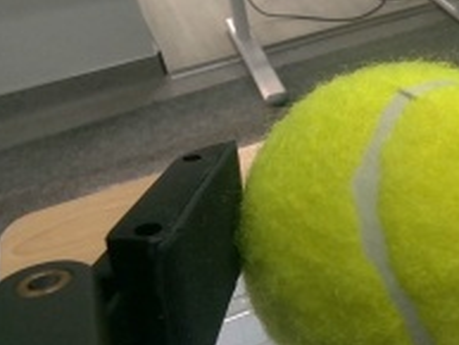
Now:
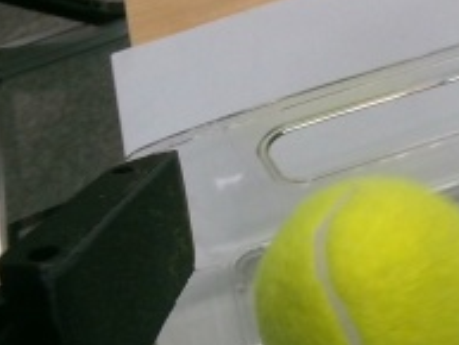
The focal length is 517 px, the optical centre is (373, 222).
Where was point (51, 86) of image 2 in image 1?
out of view
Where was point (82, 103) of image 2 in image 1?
out of view
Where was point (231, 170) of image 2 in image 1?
out of view
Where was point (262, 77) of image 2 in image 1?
hidden
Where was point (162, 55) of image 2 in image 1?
hidden
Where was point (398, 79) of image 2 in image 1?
hidden
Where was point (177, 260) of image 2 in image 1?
on the gripper
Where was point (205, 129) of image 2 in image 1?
out of view
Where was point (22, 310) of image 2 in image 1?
on the gripper
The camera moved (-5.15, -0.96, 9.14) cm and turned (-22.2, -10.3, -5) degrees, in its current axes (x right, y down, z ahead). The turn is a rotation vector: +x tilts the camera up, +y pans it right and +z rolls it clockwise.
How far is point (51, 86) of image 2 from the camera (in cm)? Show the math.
In image 1: out of view, so can't triangulate
Depth by eye ≈ 109.6 cm
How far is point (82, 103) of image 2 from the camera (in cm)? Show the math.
In image 1: out of view, so can't triangulate
Depth by eye ≈ 107.4 cm
